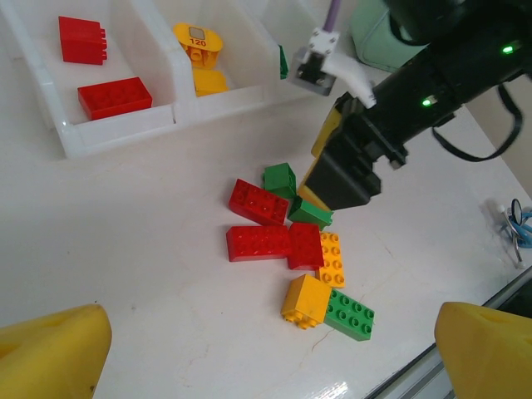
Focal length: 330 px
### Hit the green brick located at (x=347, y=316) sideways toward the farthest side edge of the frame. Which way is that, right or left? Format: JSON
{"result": "left"}

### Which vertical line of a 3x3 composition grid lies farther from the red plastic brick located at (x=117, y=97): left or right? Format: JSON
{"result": "right"}

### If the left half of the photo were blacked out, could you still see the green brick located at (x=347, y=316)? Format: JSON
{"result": "yes"}

